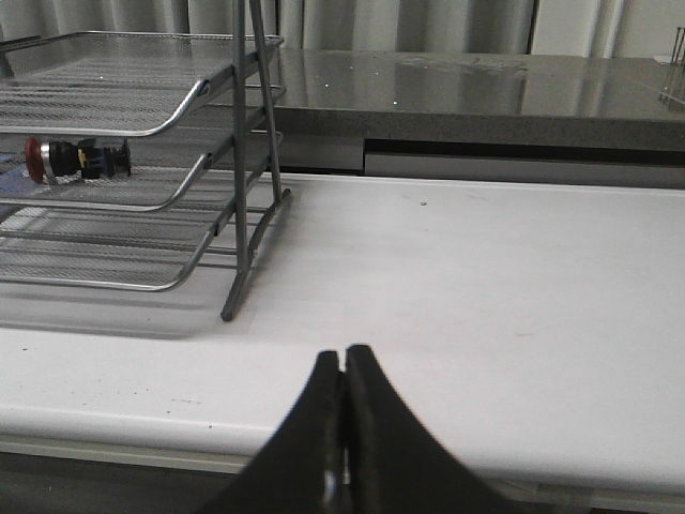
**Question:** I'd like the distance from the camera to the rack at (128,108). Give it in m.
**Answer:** 0.431 m

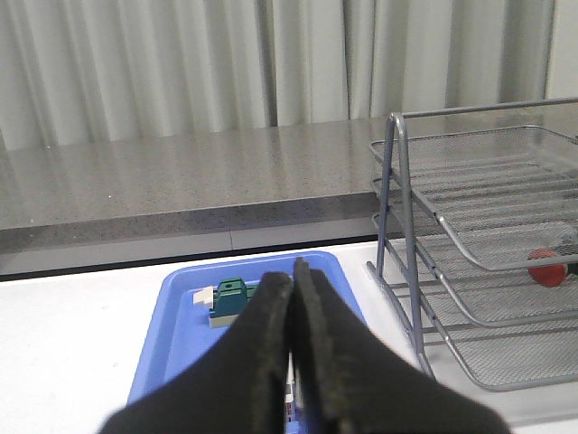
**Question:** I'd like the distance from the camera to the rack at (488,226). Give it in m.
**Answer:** 0.470 m

